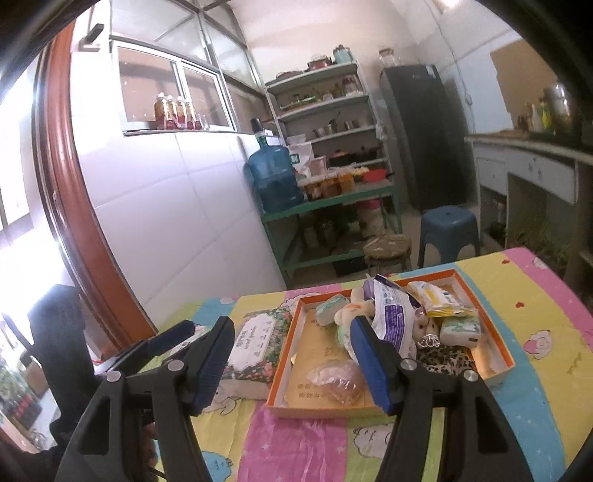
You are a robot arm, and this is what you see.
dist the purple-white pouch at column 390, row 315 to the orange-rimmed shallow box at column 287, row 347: 16.4 centimetres
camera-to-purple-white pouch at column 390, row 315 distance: 22.4 centimetres
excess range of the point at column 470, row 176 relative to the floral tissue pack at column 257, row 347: 137.5 centimetres
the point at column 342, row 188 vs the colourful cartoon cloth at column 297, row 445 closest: The colourful cartoon cloth at column 297, row 445
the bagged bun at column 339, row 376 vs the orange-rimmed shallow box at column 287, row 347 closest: The bagged bun
